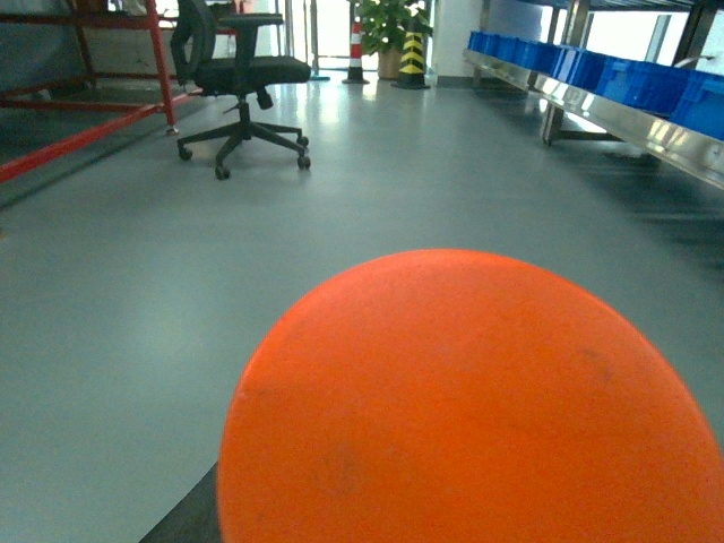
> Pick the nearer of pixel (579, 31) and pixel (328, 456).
Pixel (328, 456)
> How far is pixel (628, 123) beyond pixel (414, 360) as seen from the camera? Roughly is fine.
150 centimetres
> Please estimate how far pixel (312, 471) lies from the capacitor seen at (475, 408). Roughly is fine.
3 centimetres
